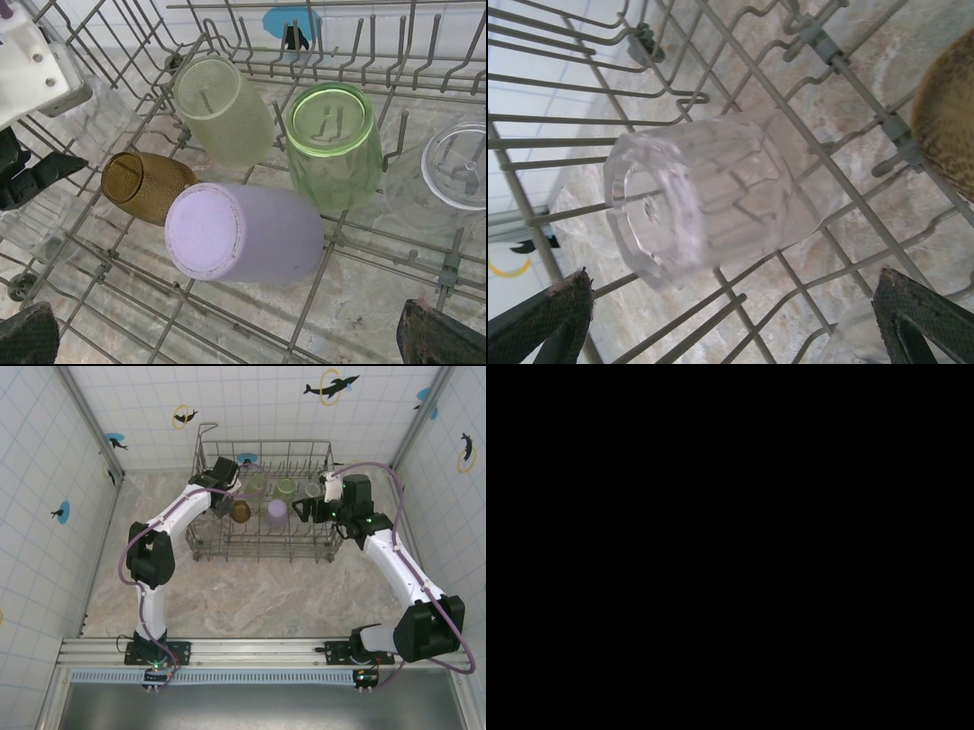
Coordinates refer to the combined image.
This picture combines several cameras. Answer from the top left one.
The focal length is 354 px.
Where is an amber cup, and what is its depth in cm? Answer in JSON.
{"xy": [144, 185], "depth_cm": 31.4}
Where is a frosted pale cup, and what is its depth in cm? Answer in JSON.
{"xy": [223, 111], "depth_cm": 28.6}
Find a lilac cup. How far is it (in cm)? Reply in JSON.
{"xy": [243, 234], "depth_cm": 20.6}
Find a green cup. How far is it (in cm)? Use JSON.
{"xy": [333, 142], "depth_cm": 25.6}
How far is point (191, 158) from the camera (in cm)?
46.8
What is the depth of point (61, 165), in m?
0.285
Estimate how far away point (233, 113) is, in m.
0.293
